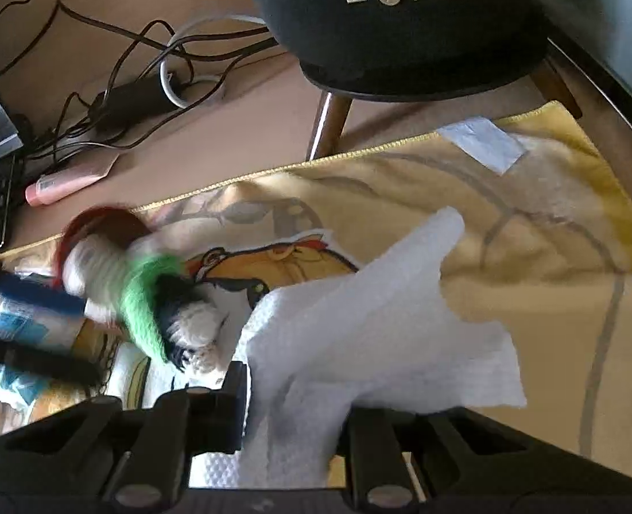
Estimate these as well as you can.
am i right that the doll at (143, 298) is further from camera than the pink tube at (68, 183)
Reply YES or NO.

NO

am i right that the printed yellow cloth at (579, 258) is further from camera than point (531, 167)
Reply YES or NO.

NO

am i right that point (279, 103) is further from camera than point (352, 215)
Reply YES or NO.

YES

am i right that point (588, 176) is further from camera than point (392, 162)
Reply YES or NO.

NO

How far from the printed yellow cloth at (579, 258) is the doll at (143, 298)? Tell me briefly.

Estimated: 9.2 in.

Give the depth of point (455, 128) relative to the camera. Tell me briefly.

About 11.3 in.

